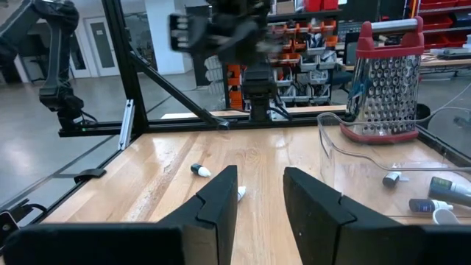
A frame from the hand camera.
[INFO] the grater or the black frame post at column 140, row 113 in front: grater
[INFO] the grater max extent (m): 0.253
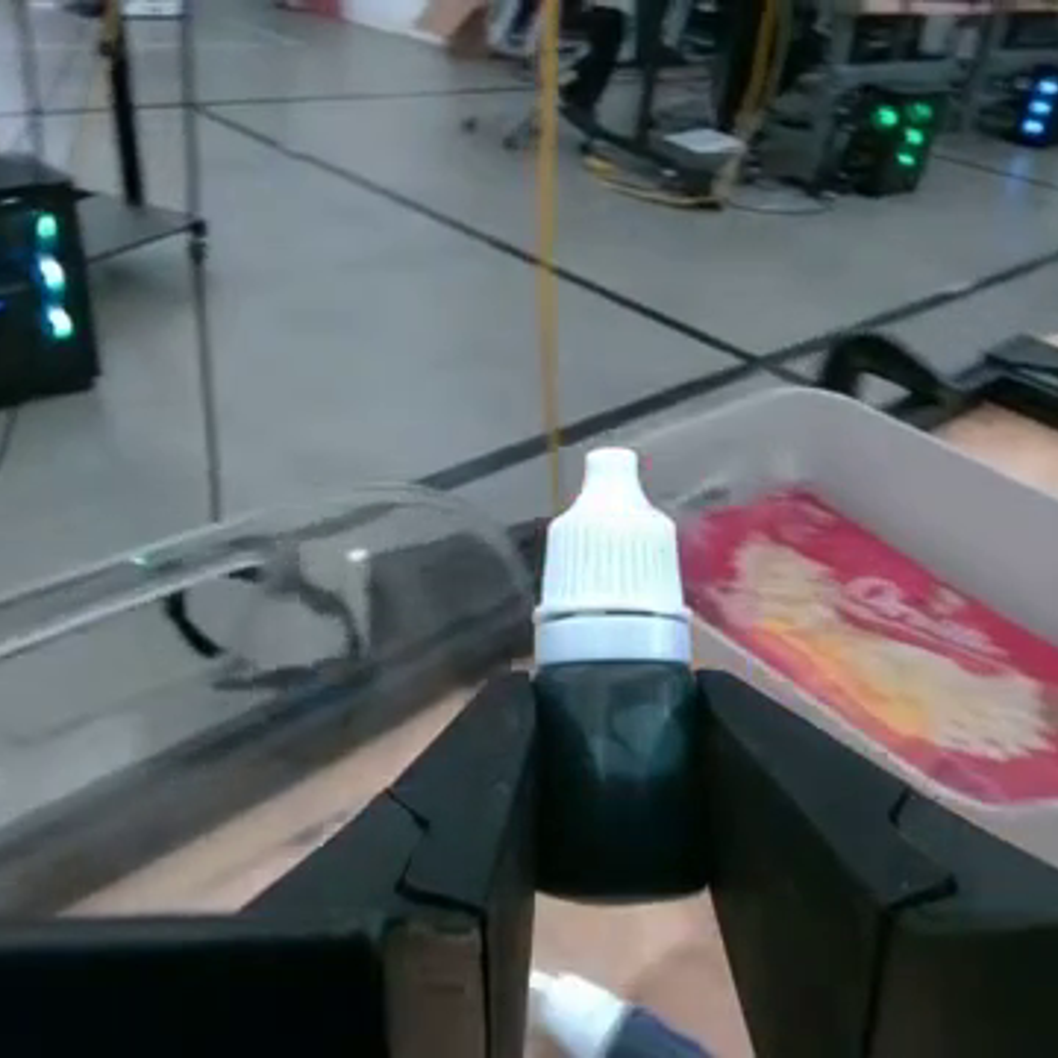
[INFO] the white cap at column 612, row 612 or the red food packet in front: white cap
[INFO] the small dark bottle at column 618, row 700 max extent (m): 0.050
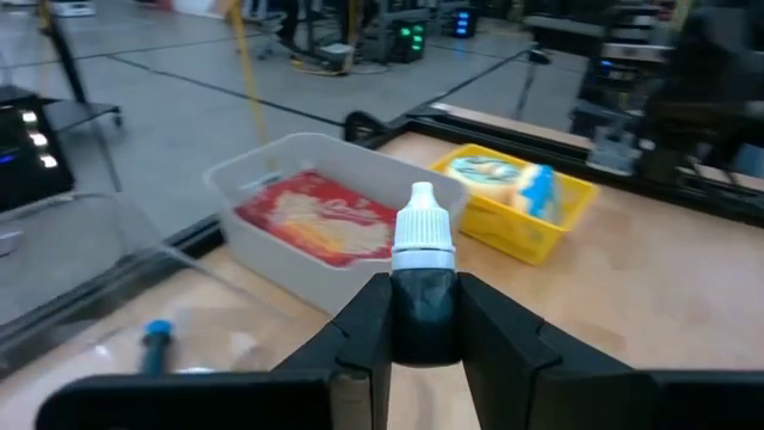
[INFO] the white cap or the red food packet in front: white cap
